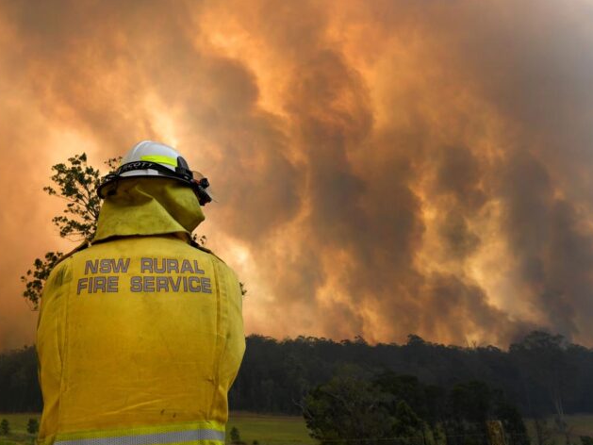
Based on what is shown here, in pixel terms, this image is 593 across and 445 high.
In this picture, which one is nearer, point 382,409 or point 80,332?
point 80,332

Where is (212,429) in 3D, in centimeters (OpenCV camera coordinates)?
(-40, 98, 259)

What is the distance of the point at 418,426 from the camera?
80.8 m

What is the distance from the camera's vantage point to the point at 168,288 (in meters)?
2.74

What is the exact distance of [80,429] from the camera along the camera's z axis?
2.40 m

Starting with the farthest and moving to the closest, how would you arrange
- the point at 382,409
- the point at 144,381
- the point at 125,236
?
the point at 382,409
the point at 125,236
the point at 144,381

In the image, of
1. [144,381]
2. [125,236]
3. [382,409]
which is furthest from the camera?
[382,409]

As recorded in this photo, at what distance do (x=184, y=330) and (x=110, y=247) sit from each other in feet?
2.12

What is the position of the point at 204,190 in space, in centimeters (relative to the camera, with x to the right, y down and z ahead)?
(-63, -21, 369)

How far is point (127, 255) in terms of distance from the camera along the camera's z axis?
9.29ft

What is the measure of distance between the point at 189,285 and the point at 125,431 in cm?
76

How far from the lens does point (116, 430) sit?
2.39 metres

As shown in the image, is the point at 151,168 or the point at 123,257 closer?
the point at 123,257

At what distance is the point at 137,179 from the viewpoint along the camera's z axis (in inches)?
129

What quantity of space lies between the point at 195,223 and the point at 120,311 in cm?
98

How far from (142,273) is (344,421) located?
83.0 m

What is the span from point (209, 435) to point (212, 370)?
0.30 metres

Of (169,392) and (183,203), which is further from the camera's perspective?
(183,203)

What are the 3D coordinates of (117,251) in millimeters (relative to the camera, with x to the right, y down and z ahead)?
(-961, 156, 2865)

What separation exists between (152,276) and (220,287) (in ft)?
1.19

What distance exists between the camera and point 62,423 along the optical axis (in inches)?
96.2

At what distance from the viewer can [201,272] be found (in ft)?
9.36

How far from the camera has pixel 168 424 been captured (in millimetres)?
2478
